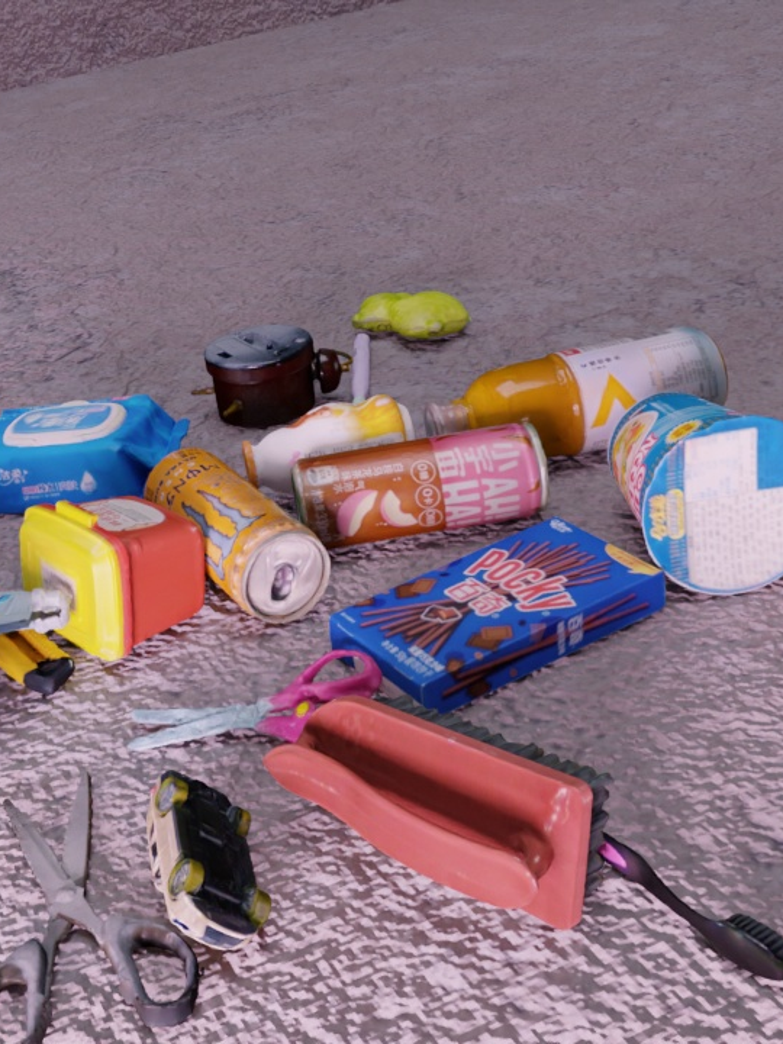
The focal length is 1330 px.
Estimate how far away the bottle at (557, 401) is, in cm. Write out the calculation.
Edges: (426, 429), (727, 372)
Real span across the view ≈ 19.8 cm
Span in pixels = sqrt((727 - 426)^2 + (429 - 372)^2) = 306 px
Depth = focal length * real span / span in pixels = 1330 * 19.8 / 306 = 86.1 cm
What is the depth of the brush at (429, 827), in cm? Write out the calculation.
Edges: (264, 756), (586, 880)
Real span across the view ≈ 14.4 cm
Span in pixels = sqrt((586 - 264)^2 + (880 - 756)^2) = 345 px
Depth = focal length * real span / span in pixels = 1330 * 14.4 / 345 = 55.5 cm
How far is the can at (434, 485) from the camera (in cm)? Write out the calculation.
Edges: (297, 506), (547, 466)
Real span across the view ≈ 15.2 cm
Span in pixels = sqrt((547 - 297)^2 + (506 - 466)^2) = 253 px
Depth = focal length * real span / span in pixels = 1330 * 15.2 / 253 = 79.9 cm
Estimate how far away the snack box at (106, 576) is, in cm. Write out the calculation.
Edges: (20, 578), (205, 578)
Real span across the view ≈ 10.5 cm
Span in pixels = 205 - 20 = 185 px
Depth = focal length * real span / span in pixels = 1330 * 10.5 / 185 = 75.5 cm
